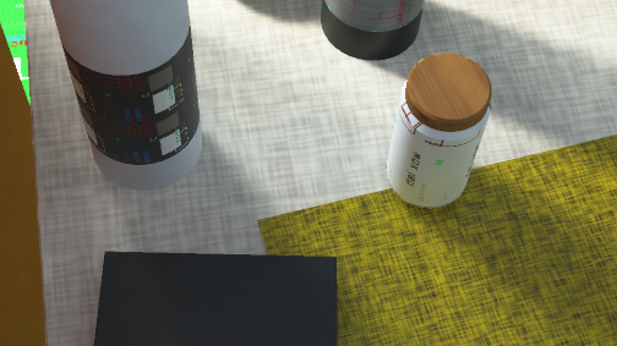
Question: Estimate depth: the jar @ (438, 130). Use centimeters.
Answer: 72.8 cm.

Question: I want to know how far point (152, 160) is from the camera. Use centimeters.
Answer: 79.0 cm.

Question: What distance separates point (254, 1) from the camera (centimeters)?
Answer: 92.8 cm.

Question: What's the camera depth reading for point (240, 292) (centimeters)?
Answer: 75.1 cm.

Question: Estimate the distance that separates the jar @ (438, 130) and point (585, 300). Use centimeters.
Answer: 18.8 cm.

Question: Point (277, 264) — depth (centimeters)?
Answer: 76.3 cm.

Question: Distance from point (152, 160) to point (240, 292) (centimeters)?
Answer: 12.4 cm.

